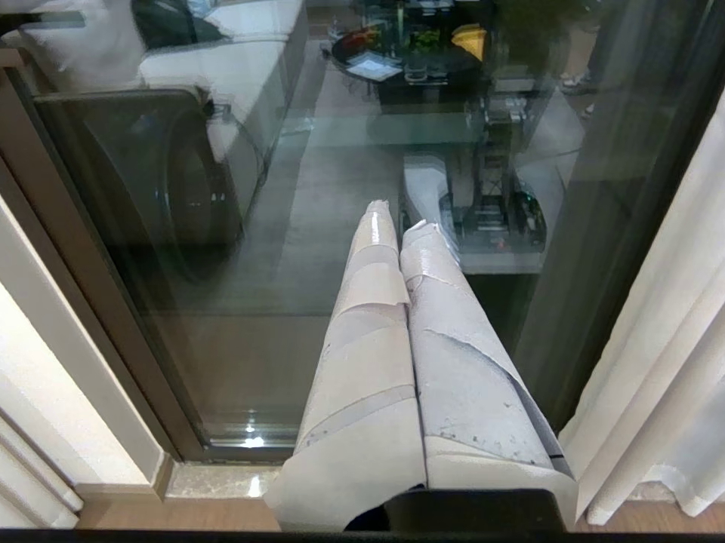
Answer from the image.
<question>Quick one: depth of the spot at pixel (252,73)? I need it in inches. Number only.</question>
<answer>25.1</answer>
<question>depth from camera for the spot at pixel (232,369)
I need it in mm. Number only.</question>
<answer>1087</answer>
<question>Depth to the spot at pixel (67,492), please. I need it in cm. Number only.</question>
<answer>119.1</answer>
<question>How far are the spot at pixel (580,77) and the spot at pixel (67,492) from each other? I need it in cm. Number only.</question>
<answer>140.0</answer>
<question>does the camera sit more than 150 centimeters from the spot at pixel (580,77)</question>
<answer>Nope</answer>
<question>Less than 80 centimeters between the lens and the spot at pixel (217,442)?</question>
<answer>Nope</answer>
